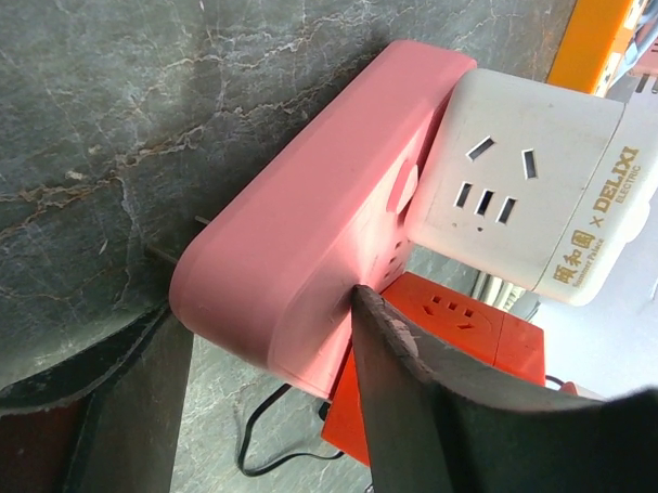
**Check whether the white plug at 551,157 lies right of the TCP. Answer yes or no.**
yes

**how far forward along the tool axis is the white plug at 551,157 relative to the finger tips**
Something like 18 mm.

